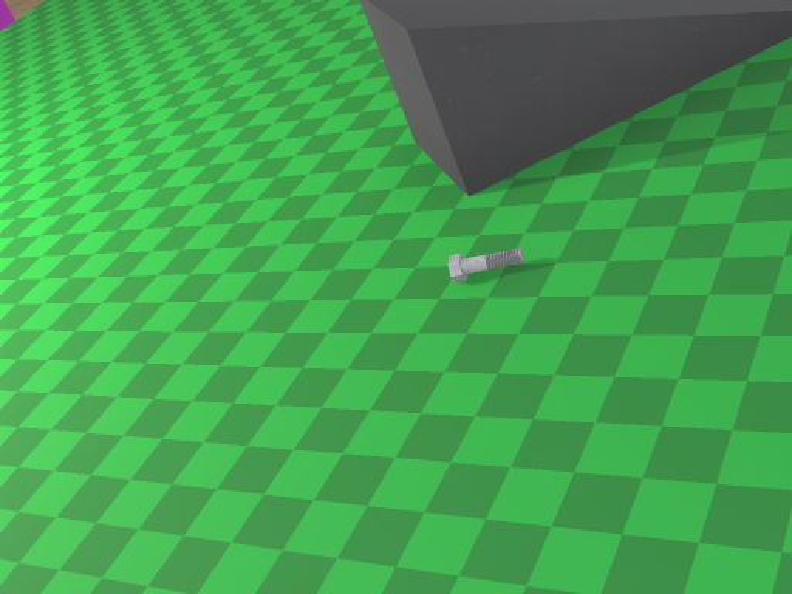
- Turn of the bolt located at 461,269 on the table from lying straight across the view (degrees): 10°
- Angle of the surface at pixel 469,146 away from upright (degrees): 0°
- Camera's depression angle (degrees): 31°
